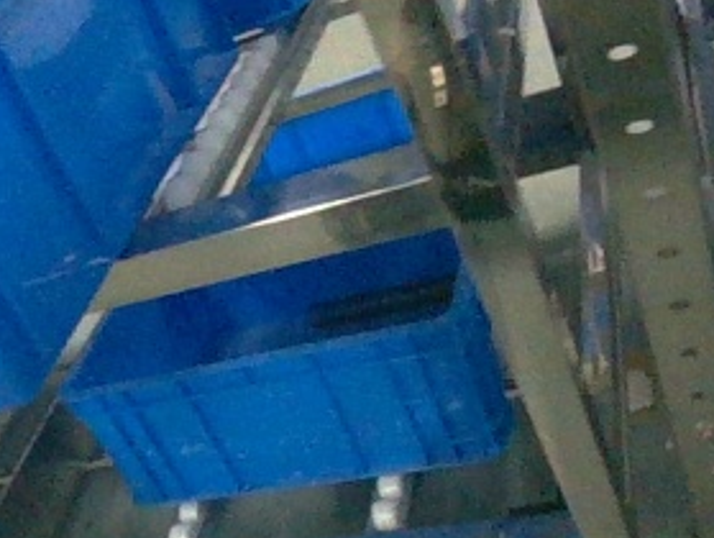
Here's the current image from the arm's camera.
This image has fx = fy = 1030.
Point <600, 162> to point <1, 206>, how far?
a: 930 millimetres b: 348 millimetres c: 569 millimetres d: 1521 millimetres

b

Which of point <556, 421> and point <461, 39> is at the greater distance from the camera?
a: point <461, 39> b: point <556, 421>

b

Taking point <1, 206> as the reference, how far behind it is point <385, 511> in depth?
a: 435 millimetres b: 137 millimetres c: 77 millimetres d: 244 millimetres

a

camera to point <502, 170> distance pls
a: 615 millimetres b: 1098 millimetres

a

how far is point <385, 511> from point <1, 137> in real life
a: 264 millimetres b: 570 millimetres

b

So how far away from us is point <1, 137> in this picture?
a: 961 millimetres b: 560 millimetres

b

What's the z-distance of point <600, 162> from the camera?
a: 641 millimetres b: 1005 millimetres

a

